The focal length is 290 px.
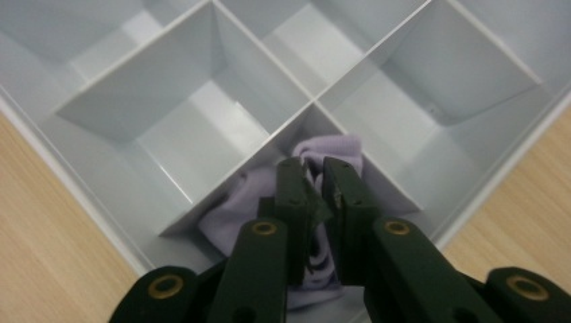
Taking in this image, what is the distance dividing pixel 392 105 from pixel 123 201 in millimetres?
148

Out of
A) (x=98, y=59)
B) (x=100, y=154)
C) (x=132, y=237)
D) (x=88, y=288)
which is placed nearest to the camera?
(x=132, y=237)

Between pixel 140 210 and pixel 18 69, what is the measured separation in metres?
0.076

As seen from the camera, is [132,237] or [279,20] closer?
[132,237]

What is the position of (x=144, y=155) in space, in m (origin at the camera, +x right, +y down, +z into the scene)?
(-0.077, -0.003, 0.159)

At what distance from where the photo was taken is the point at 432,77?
16.1cm

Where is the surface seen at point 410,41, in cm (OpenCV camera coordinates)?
(6.7, -6.5, 15.7)

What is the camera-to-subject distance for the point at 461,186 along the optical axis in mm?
108

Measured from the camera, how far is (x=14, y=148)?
0.160 meters

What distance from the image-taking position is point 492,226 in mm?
166

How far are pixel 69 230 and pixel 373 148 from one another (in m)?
0.171

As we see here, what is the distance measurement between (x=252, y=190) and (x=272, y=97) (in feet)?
0.193

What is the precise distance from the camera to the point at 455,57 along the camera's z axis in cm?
14.3

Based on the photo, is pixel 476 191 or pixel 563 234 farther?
pixel 563 234

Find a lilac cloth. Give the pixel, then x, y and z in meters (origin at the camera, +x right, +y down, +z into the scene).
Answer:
[232,216], at (-0.020, 0.021, 0.110)

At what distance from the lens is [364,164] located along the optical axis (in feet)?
0.333

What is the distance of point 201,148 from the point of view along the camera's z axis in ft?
0.535

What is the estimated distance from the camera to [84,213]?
15.6 cm
